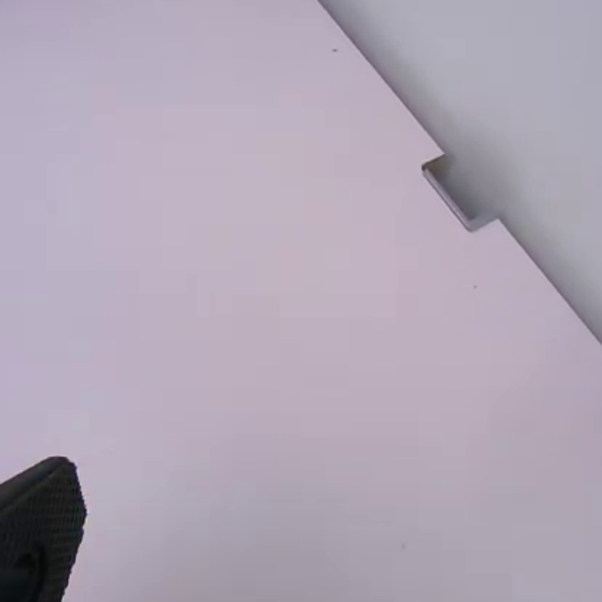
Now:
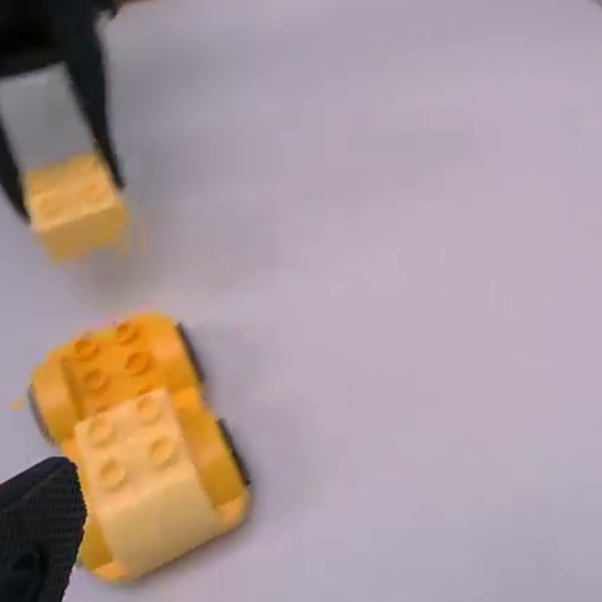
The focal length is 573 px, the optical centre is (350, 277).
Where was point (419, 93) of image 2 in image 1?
[123, 102]
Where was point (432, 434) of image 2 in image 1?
[91, 455]
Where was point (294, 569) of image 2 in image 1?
out of view
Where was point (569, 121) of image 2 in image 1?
[263, 140]
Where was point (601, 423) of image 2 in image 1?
[233, 432]
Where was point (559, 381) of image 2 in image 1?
[206, 399]
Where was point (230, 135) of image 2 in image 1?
out of view
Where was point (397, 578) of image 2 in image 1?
hidden
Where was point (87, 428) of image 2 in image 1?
out of view
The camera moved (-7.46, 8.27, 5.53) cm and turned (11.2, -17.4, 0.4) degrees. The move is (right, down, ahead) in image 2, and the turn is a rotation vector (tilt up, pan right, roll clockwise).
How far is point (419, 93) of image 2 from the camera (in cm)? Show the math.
In image 1: (123, 102)
Lens distortion: small
With the camera's turn undone = (123, 102) rotated by (-11.2, 17.4, -0.4) degrees = (312, 228)
Shift in y = 228 - 93 = 135 px
Pixels from centre = 228 - 277 = -49 px
Depth = (focal length * move down - pixels from centre * move ahead) / shift = (573 * 8.27 - (-49) * 5.53) / 135 = (4738.71 - (-270.97)) / 135 = 5009.68 / 135 = 37.1 cm
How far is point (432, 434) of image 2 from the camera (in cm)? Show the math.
In image 1: (91, 455)
Lens distortion: small
With the camera's turn undone = (91, 455) rotated by (-11.2, 17.4, -0.4) degrees = (270, 567)
Shift in x = 270 - 432 = -162 px
Pixels from centre = 270 - 350 = -80 px
Depth = (focal length * move right - pixels from centre * move ahead) / shift = (573 * (-7.46) - (-80) * 5.53) / (-162) = (-4274.58 - (-442.4)) / (-162) = -3832.18 / (-162) = 23.7 cm
